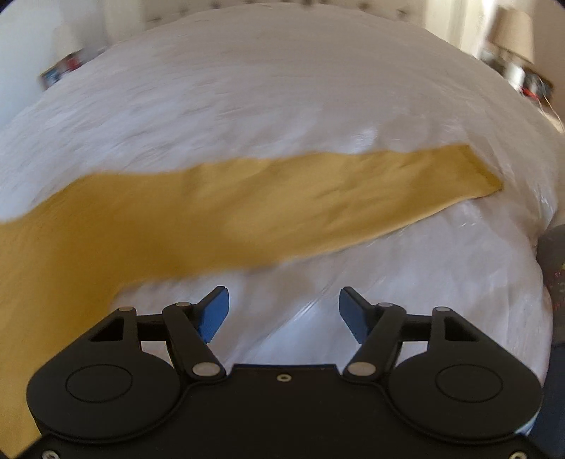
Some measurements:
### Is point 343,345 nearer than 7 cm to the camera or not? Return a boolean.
False

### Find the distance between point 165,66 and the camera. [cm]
It's roughly 51 cm from the lens.

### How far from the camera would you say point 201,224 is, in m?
About 0.21 m.

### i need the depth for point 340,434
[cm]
I'd estimate 4 cm.

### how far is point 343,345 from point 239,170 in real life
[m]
About 0.18 m.

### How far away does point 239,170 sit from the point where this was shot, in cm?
It's 24 cm away.

